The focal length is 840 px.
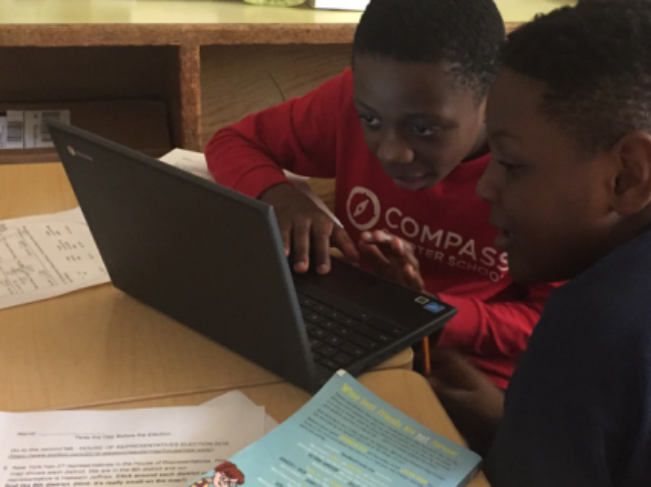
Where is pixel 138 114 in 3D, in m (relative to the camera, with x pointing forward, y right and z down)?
(1.84, -0.40, -0.28)

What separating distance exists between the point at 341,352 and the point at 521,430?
0.72 feet

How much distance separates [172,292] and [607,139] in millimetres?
438

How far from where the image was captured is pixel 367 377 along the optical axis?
0.77 m

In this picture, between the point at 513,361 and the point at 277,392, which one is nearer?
the point at 277,392

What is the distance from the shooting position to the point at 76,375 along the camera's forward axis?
786 millimetres

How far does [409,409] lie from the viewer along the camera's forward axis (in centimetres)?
73

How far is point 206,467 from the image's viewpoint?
66 centimetres

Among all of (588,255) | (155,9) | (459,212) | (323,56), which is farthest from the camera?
(323,56)

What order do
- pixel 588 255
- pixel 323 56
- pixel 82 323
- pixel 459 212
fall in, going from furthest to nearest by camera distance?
pixel 323 56 → pixel 459 212 → pixel 82 323 → pixel 588 255

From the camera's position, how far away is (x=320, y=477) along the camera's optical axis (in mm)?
628

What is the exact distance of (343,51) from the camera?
6.39 feet

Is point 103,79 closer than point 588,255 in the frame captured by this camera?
No

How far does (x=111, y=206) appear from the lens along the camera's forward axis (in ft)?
2.67

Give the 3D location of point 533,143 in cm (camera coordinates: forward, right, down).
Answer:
(71, 18, -9)

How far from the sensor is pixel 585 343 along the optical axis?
0.60 m

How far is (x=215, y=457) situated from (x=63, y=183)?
2.10ft

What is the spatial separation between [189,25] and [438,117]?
0.64 m

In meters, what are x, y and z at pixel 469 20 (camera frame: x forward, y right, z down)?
(0.99, 0.17, -0.27)

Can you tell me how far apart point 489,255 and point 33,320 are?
581mm

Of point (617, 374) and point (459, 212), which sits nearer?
point (617, 374)

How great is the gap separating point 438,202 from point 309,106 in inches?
11.1

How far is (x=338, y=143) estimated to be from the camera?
1270 mm
